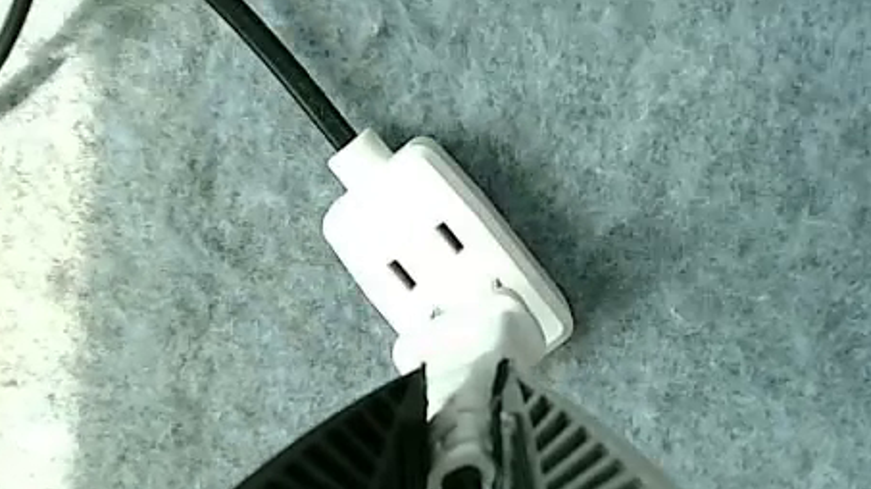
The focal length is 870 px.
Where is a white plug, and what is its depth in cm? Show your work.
Position in the image: (416, 233)
Opposite edges: (366, 291), (501, 217)
Size in the image = sqrt((501 - 366)**2 + (291 - 217)**2) = 154 px
True size ~ 3.0 cm
Depth = focal length * true size / size in the image = 870 * 3.0 / 154 = 16.9 cm
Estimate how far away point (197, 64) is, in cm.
18.1
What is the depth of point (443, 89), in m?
0.177
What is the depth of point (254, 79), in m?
0.181
